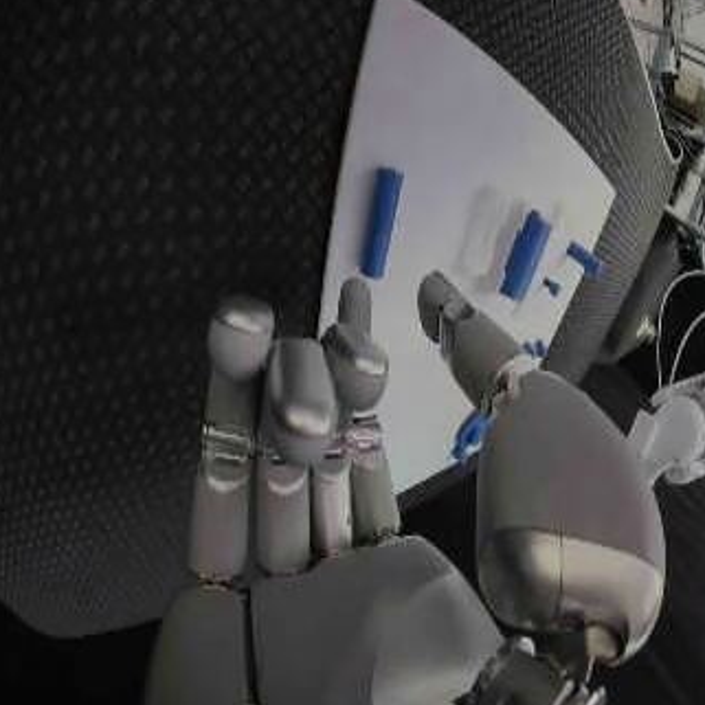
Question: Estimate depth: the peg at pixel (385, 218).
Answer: 16 cm.

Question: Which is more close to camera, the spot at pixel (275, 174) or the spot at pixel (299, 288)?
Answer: The spot at pixel (275, 174).

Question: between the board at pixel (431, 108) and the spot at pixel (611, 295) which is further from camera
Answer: The spot at pixel (611, 295).

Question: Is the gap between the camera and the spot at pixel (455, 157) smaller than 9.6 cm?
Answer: Nope.

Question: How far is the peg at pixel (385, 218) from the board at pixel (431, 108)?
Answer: 6 cm.

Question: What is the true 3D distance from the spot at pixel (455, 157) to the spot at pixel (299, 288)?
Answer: 12 cm.

